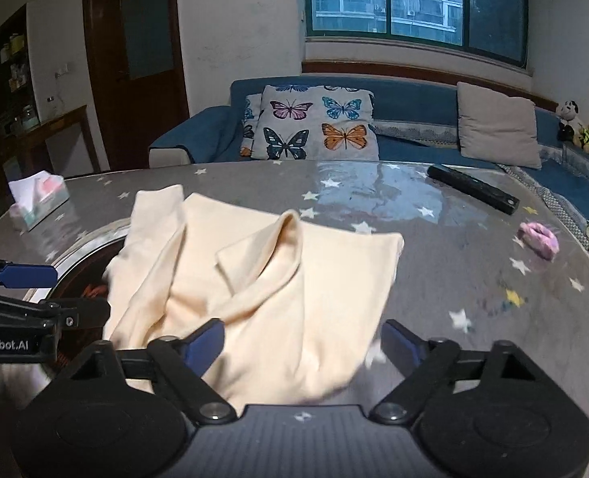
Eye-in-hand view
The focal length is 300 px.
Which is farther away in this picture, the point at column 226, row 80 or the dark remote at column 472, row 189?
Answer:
the point at column 226, row 80
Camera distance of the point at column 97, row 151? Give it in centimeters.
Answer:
212.2 cm
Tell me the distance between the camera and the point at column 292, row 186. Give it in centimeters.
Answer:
44.4 cm
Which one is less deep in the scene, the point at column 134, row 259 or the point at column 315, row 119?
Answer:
the point at column 134, row 259
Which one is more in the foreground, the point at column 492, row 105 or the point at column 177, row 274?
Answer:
the point at column 177, row 274
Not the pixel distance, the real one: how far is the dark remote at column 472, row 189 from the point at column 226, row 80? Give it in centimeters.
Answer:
184.0 cm
